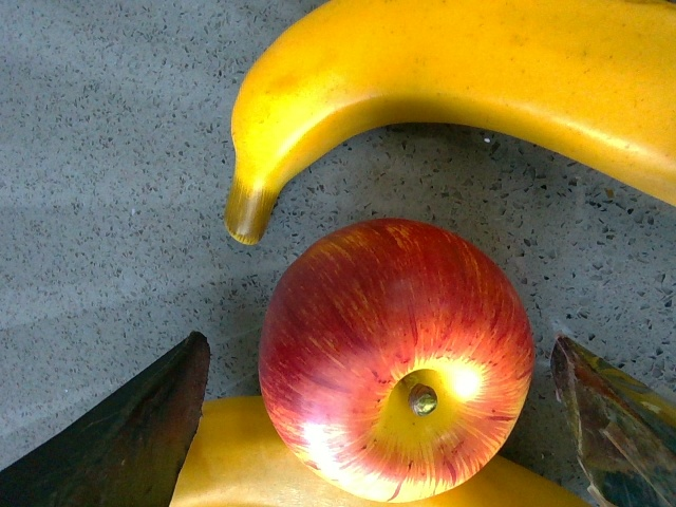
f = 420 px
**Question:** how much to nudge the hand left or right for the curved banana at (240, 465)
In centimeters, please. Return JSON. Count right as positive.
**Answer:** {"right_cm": -4.3}

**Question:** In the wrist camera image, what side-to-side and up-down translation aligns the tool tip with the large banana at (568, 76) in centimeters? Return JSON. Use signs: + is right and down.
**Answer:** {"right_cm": 4.6, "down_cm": -5.7}

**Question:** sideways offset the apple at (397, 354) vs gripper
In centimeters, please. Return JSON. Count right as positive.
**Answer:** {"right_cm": 0.4}

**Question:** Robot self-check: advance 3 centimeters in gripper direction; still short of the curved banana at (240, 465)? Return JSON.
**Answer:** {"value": false}

